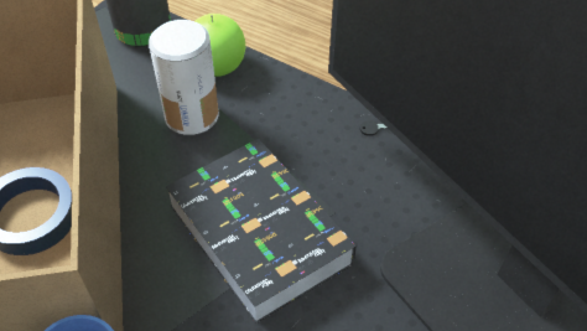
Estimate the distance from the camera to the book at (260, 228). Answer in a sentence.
It's roughly 654 millimetres from the lens.
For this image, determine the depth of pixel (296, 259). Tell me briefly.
Around 631 millimetres.
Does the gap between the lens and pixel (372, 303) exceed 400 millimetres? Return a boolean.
True
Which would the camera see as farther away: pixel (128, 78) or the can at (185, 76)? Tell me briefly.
Probably pixel (128, 78).
